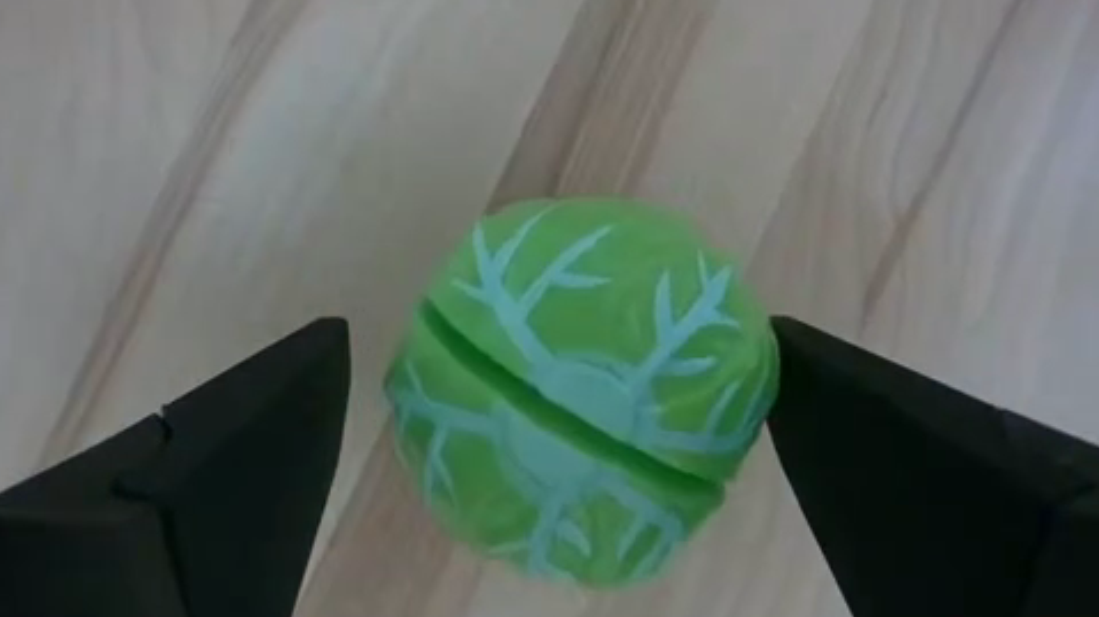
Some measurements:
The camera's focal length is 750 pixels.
To fit around the green ball, the fingers should spread 4.5 cm.
